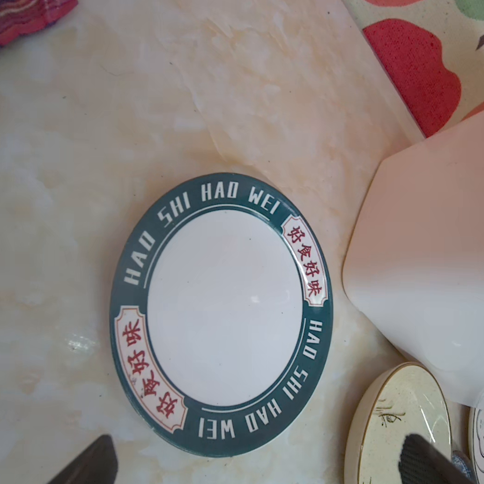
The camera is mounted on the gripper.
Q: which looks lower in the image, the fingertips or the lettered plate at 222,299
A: The fingertips are lower in the image.
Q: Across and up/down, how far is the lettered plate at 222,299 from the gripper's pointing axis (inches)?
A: It's 1.1 in to the left and 1.1 in down.
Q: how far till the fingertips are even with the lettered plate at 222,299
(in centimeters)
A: Approximately 12.8 cm.
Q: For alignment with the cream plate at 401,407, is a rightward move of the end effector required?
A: Yes
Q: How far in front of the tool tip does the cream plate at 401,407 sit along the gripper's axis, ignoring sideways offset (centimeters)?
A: 18.1 cm ahead.
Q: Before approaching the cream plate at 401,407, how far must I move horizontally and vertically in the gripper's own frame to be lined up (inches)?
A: The alignment correction needed for the cream plate at 401,407 in the gripper's frame is 6.1 in to the right and 7.6 in down.
